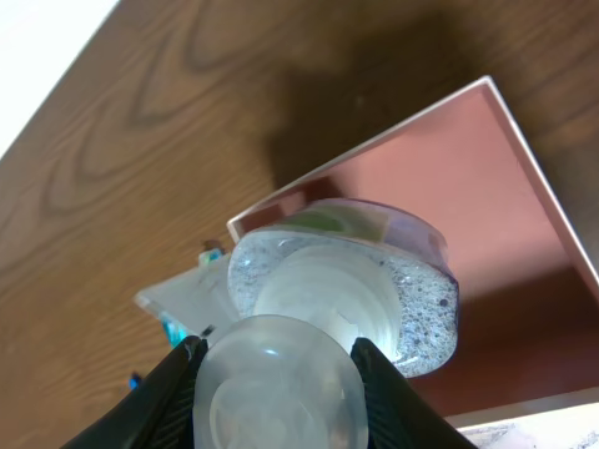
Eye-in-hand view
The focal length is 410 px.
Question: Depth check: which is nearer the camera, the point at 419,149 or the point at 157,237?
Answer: the point at 419,149

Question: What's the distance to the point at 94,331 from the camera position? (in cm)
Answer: 51.2 centimetres

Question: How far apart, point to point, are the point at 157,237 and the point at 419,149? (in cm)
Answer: 28.7 centimetres

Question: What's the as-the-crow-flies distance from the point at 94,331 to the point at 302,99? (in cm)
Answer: 40.1 centimetres

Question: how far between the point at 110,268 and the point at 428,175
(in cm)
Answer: 37.6 centimetres

